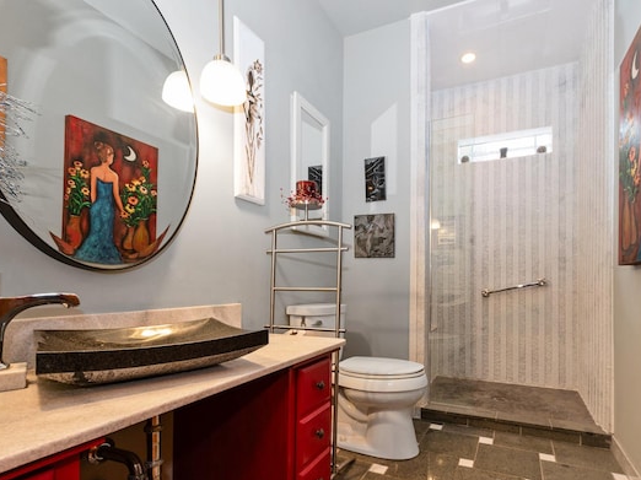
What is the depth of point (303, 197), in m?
1.973
